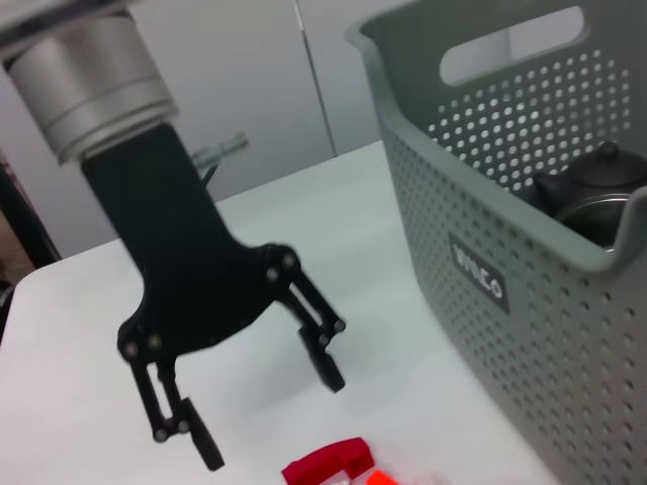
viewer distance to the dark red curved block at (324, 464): 0.336 m
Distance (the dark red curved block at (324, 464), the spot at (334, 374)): 0.048 m
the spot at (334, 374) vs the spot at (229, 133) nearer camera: the spot at (334, 374)
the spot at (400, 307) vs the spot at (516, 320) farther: the spot at (400, 307)
